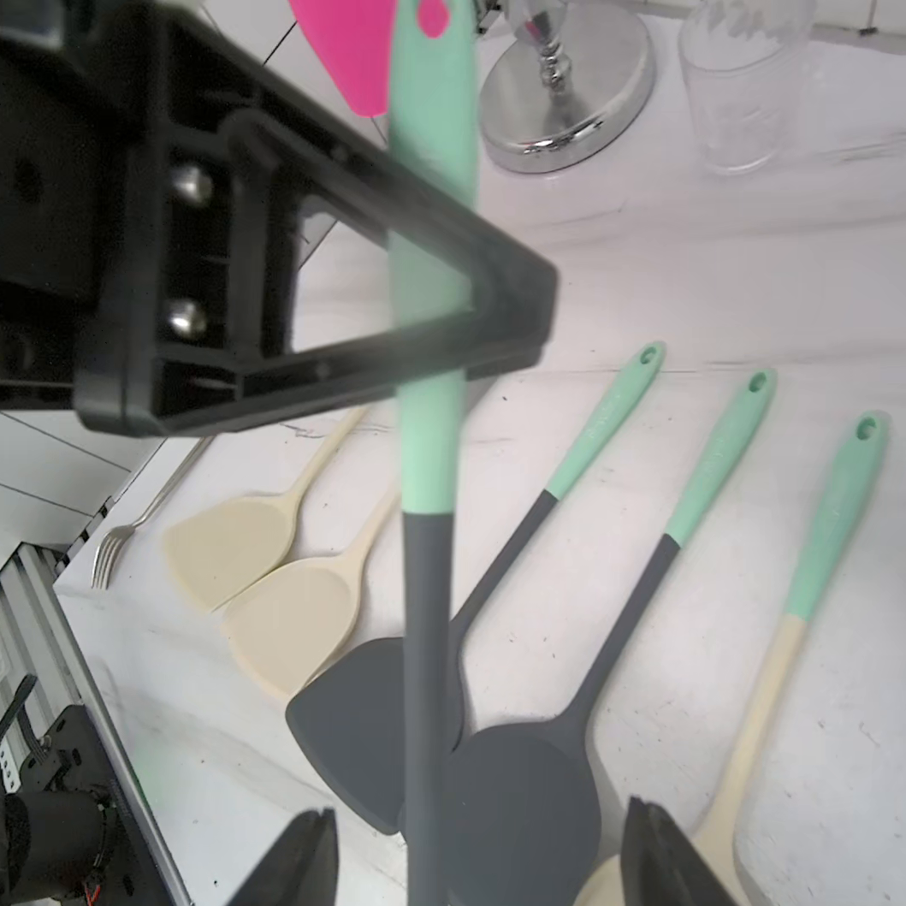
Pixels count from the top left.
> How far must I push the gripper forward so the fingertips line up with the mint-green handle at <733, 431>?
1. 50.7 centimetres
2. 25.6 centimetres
2.
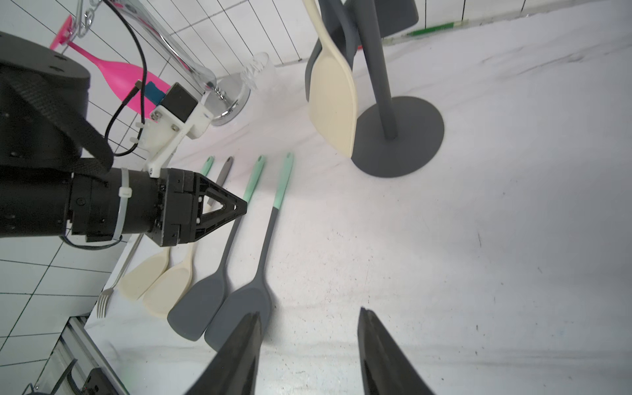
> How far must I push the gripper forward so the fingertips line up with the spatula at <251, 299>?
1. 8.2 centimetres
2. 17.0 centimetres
2.
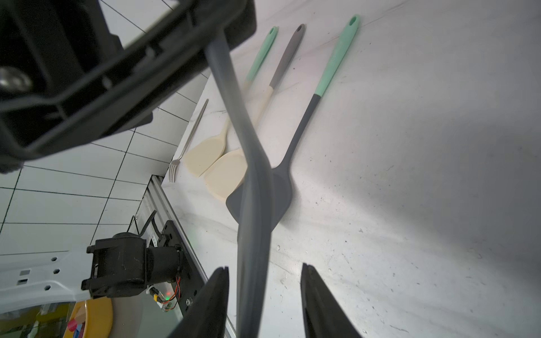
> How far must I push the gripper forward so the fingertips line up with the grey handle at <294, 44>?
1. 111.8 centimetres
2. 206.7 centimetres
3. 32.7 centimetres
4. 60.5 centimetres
3.
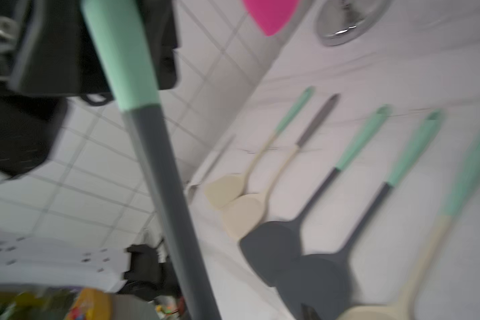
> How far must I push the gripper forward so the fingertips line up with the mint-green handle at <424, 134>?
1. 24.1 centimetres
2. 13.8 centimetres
1.
